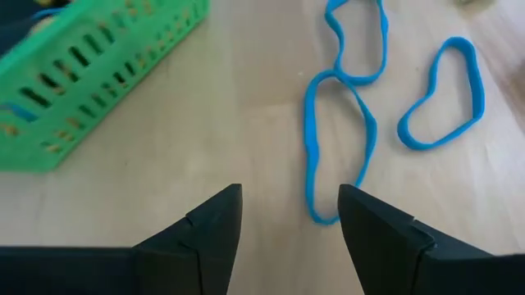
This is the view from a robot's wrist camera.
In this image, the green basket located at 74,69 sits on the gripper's left.
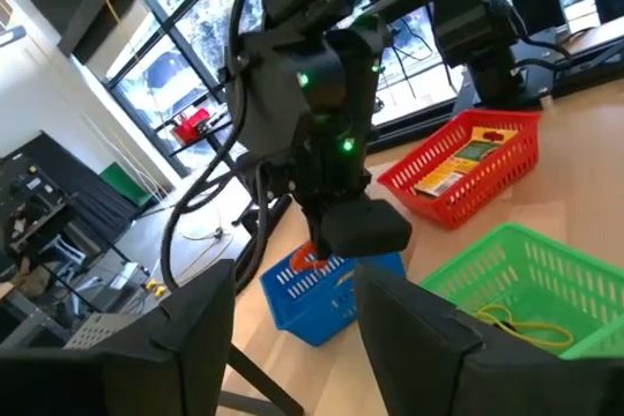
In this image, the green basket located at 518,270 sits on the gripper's right.
